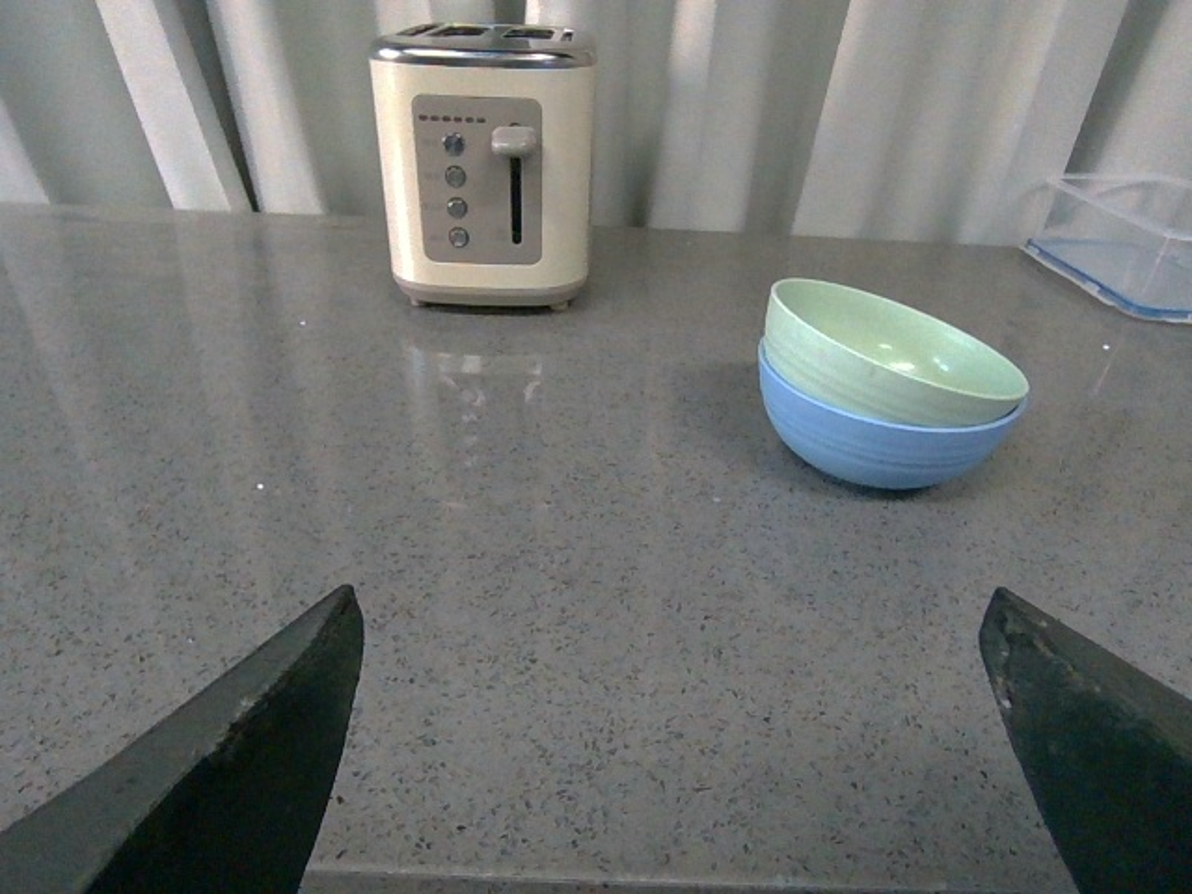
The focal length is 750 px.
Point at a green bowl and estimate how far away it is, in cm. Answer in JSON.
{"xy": [896, 339], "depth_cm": 43.6}
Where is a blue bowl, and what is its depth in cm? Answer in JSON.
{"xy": [846, 446], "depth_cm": 35.4}
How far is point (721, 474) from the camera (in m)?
0.396
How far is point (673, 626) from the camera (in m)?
0.302
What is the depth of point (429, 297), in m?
0.556
